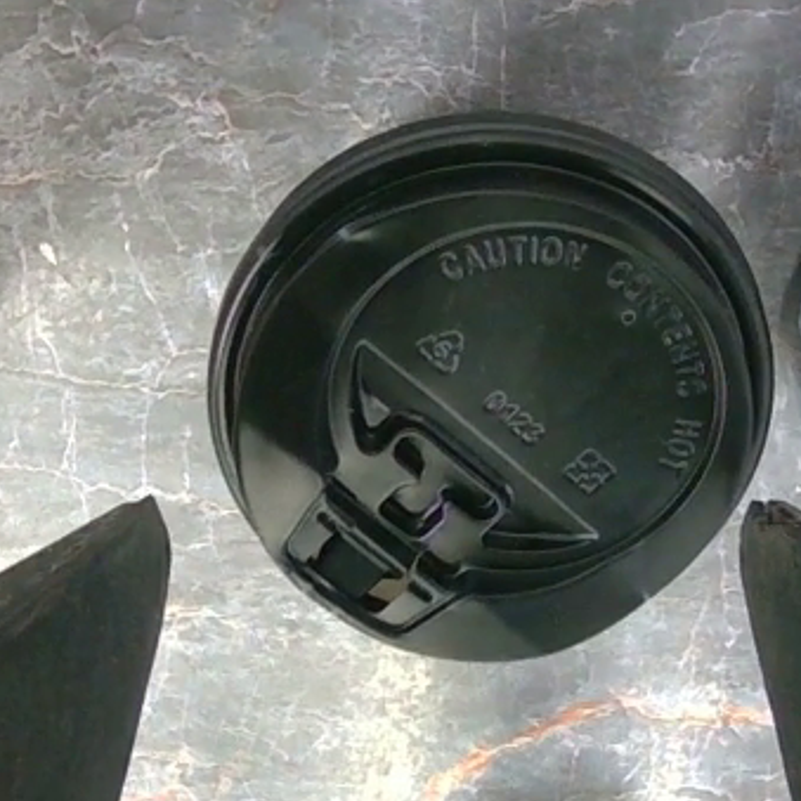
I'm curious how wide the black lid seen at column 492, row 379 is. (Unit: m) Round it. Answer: Somewhere near 0.08 m.
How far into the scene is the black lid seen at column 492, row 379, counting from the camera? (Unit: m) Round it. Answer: It's 0.15 m away.
